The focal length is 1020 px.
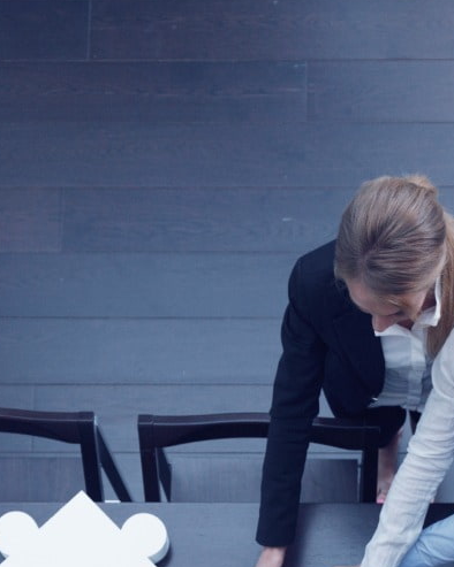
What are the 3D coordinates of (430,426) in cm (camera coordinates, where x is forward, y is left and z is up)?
(193, -39, -27)

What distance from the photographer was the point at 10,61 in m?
3.42

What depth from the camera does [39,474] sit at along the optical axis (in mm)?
2491

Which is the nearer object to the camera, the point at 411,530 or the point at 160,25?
the point at 411,530

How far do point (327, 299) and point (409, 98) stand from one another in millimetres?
1558

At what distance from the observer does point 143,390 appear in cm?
304

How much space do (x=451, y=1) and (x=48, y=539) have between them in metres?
2.28

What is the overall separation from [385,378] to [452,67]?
60.6 inches

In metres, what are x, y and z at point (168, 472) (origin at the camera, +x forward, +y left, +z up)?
(2.43, 0.14, -0.45)

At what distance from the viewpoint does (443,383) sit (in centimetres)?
191

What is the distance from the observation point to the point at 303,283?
190 centimetres

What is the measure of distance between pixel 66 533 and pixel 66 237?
4.85ft

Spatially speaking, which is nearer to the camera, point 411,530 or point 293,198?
point 411,530

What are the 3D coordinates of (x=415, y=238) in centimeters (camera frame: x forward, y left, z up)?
(166, -31, 7)

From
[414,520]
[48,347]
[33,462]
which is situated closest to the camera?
[414,520]

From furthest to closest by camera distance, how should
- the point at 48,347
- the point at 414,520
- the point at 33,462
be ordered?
the point at 48,347 → the point at 33,462 → the point at 414,520

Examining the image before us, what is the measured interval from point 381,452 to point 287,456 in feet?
2.54

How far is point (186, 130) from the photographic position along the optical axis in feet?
10.8

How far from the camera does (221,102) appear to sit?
3.31 m

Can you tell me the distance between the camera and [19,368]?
3088 millimetres

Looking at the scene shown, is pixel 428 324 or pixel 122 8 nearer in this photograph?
pixel 428 324

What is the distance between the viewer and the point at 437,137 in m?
3.22

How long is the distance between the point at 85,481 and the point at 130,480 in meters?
0.62
